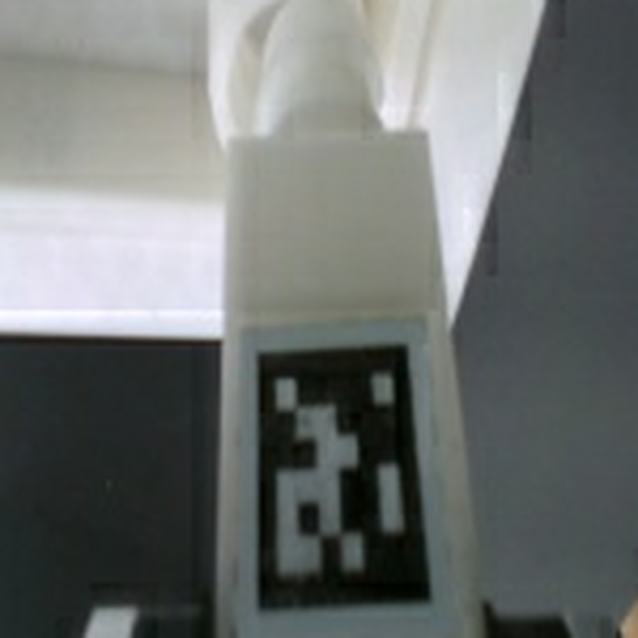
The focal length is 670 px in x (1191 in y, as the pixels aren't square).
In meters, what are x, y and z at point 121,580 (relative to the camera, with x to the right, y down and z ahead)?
(-0.080, 0.059, 0.270)

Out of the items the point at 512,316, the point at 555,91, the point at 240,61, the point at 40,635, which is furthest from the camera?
the point at 40,635

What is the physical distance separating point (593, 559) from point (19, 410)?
0.24 m

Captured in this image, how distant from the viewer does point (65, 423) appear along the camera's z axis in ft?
0.73

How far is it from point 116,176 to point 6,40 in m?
0.03

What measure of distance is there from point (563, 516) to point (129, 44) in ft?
0.69

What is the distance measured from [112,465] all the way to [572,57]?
16.5cm

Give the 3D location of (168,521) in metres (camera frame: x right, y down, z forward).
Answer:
(-0.058, 0.043, 0.255)

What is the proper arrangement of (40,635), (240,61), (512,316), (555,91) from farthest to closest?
(40,635)
(512,316)
(555,91)
(240,61)

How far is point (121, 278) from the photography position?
156 mm

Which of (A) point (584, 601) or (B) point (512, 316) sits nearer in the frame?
(B) point (512, 316)

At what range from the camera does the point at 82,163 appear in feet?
0.48

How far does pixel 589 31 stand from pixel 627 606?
20.8 centimetres

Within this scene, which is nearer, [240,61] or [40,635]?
[240,61]

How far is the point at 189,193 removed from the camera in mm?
149

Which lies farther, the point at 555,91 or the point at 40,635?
the point at 40,635

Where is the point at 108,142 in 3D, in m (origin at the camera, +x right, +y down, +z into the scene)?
(-0.048, -0.023, 0.151)

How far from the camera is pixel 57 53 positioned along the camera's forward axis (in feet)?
0.52

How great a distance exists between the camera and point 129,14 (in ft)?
0.51

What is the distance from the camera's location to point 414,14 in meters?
0.13

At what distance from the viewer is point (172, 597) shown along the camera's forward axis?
0.923ft

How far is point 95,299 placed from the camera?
0.16 meters

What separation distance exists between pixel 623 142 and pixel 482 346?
0.06 m
